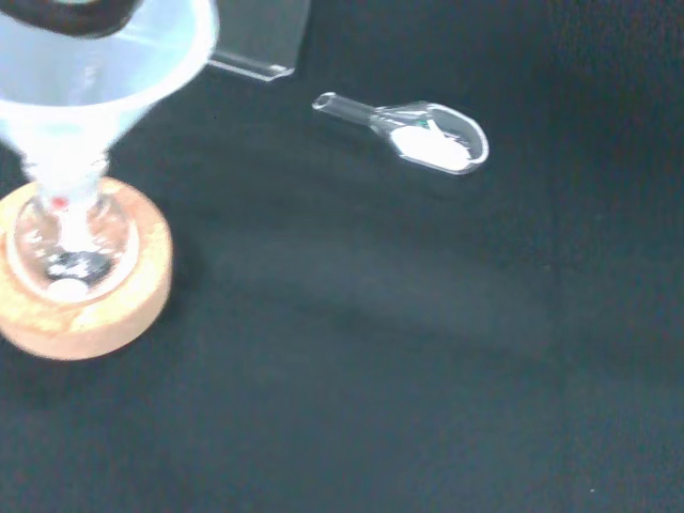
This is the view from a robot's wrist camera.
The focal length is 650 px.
[request] Is it the spot at <148, 291> or the spot at <356, 128> that's farther from the camera? Return JSON.
[reply] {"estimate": "spot at <356, 128>"}
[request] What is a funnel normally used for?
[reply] A funnel is used to guide liquid or powder into a container with a narrow opening.
[request] How far does the spot at <480, 413> lie from the point of view of this shot, in millimetres? Return JSON.
[reply] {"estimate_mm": 325}
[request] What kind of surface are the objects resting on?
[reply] They are resting on a dark, cloth-like surface.
[request] If I'm looking through this camera, how far away is the weighing funnel at <428, 135>, in millimetres? Return JSON.
[reply] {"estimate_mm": 396}
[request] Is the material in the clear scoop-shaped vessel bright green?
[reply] No, the material in the clear scoop-shaped vessel is white.
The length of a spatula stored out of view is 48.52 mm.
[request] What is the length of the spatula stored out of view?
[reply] 48.52 mm
